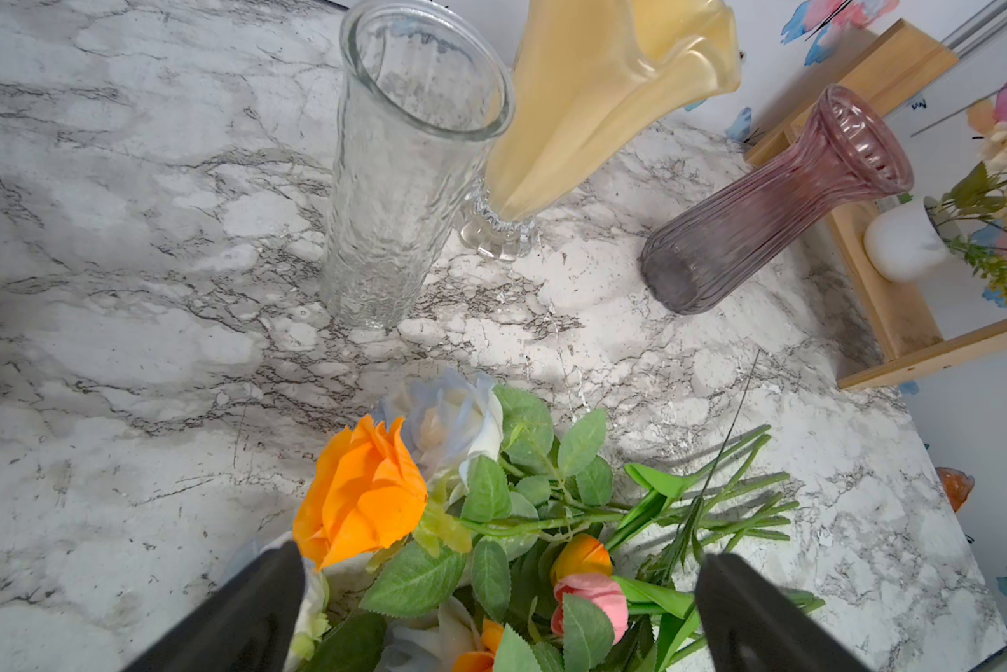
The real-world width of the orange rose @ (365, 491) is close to 5 cm.
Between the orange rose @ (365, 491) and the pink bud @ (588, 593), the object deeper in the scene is the pink bud.
